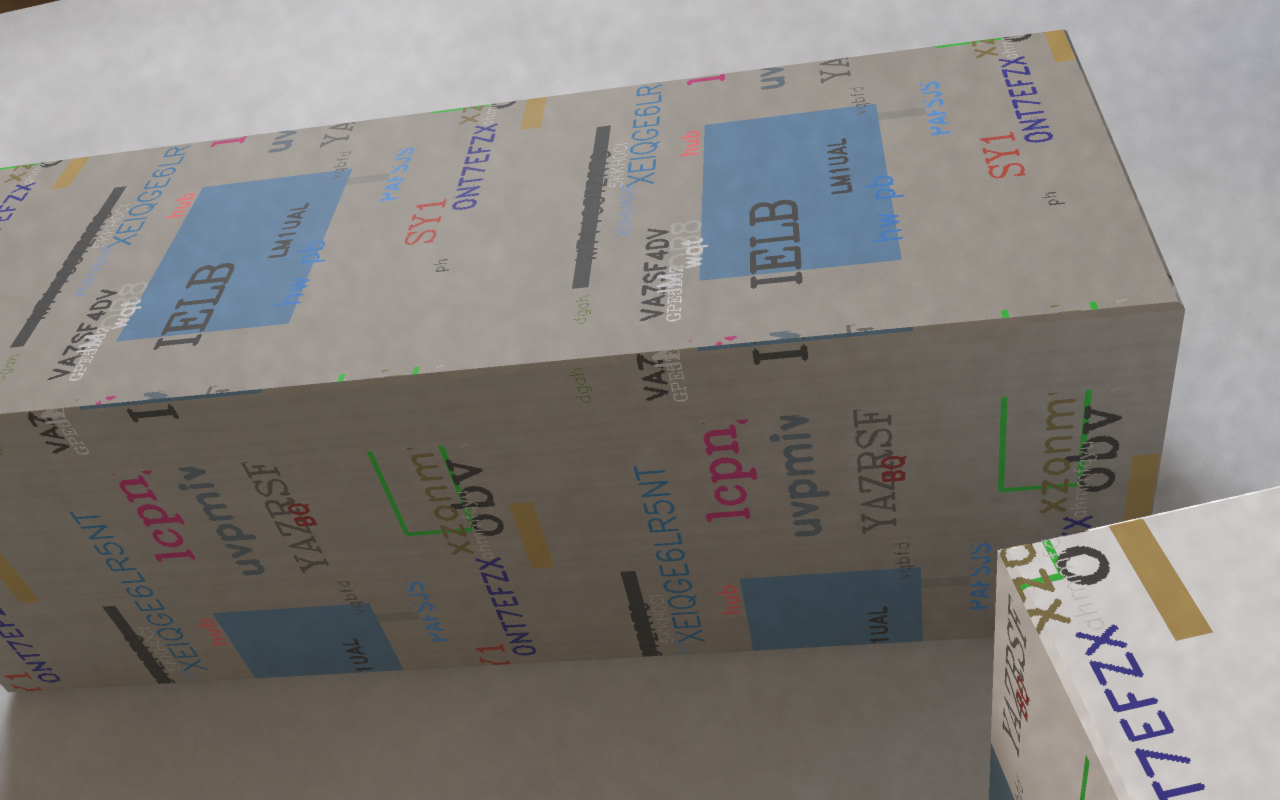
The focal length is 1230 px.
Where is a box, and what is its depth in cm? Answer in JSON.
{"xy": [575, 374], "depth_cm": 17.6}
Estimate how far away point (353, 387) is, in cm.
18.0
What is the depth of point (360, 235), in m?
0.209
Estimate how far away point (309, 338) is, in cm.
18.9
